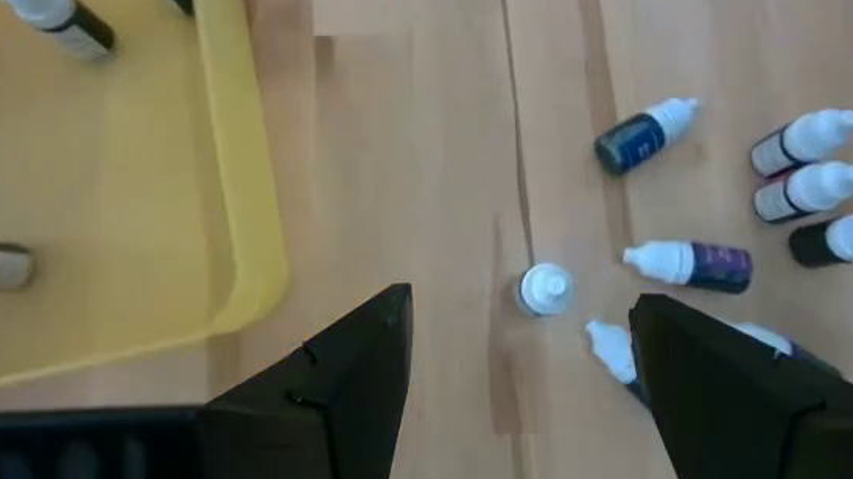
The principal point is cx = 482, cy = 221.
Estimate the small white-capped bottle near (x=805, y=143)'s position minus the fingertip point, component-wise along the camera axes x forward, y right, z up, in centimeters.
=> (8.3, 11.4, 4.9)
